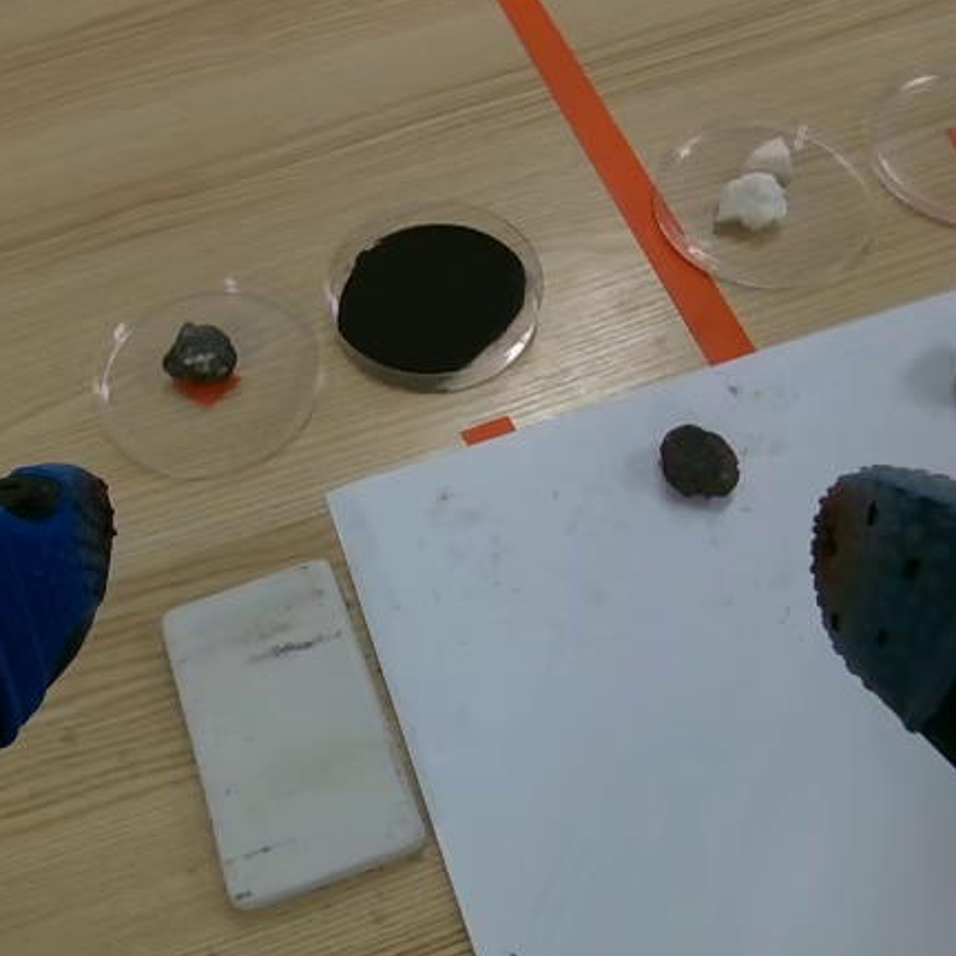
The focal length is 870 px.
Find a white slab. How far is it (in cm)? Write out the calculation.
Location: (291, 726)
Edge pixels: (230, 590), (336, 879)
Apparent size = √((336 - 230)² + (879 - 590)²) = 308 px
Physical size ≈ 10.2 cm
Depth = focal length × physical size / apparent size = 870 × 10.2 / 308 = 28.8 cm
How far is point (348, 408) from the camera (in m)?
0.348
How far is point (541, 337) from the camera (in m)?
0.355
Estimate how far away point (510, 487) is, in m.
0.327
